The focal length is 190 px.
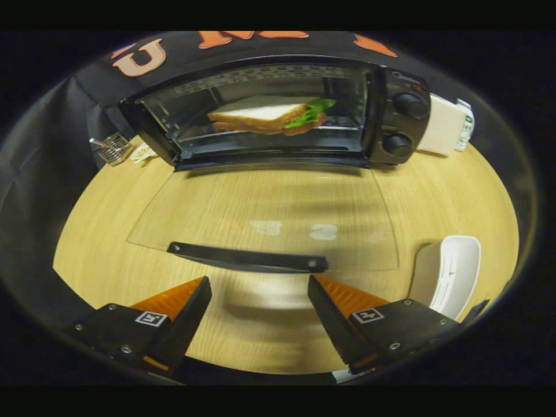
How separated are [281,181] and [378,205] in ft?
0.411

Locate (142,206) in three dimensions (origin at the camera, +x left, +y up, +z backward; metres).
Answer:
(0.235, 0.007, -0.270)

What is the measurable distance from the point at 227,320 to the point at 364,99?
289 mm

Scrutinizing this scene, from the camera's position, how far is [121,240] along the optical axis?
0.229 meters

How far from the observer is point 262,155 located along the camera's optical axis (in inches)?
9.48

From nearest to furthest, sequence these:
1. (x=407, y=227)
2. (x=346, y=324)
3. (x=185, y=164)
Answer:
(x=346, y=324), (x=407, y=227), (x=185, y=164)

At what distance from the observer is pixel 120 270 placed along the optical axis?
0.193m

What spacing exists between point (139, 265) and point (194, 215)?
117 millimetres

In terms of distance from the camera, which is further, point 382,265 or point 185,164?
point 185,164

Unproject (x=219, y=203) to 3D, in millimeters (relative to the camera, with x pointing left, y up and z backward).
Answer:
(77, 8, -241)

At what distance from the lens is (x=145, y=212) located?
25.7 cm

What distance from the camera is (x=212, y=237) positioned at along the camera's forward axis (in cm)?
21.3

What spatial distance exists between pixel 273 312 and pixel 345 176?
0.196 m

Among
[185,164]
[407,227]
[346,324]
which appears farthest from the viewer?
[185,164]

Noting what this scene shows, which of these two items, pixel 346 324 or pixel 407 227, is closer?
pixel 346 324

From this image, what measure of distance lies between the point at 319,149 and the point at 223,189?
142 millimetres

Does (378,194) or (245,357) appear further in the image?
(378,194)

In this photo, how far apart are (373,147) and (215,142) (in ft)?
0.745

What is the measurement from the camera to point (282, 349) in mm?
128

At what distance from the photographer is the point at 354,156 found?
21.0cm

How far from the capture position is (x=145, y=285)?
17.8cm

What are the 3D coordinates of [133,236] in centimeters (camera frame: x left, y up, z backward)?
(22.5, -4.8, -23.1)

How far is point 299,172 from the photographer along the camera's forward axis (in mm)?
242
